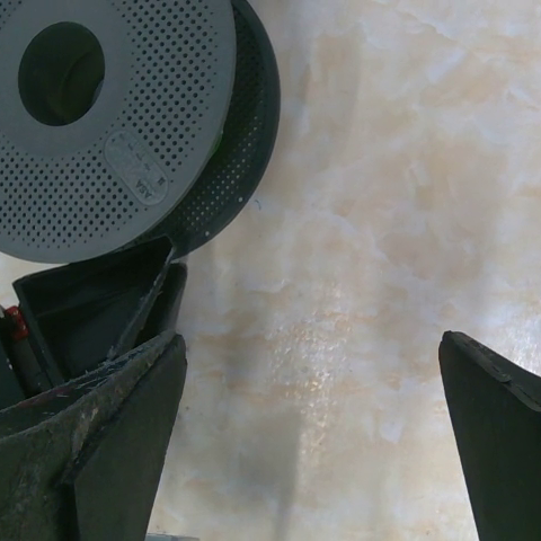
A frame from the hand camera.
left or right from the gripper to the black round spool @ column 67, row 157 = left
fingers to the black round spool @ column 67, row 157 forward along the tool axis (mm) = 127
